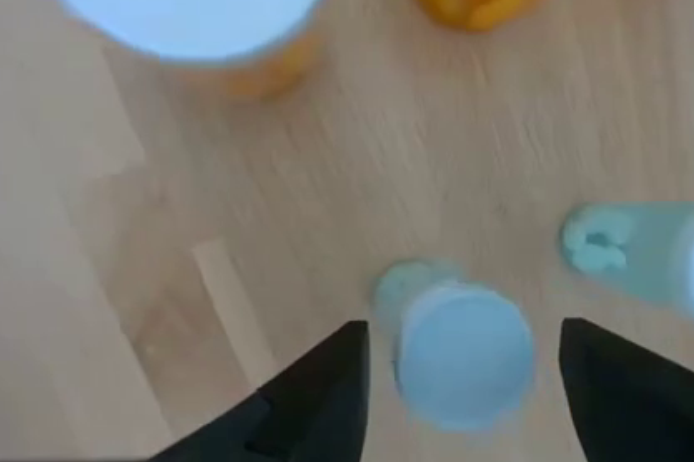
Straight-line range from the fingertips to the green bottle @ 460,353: 0.01 m.
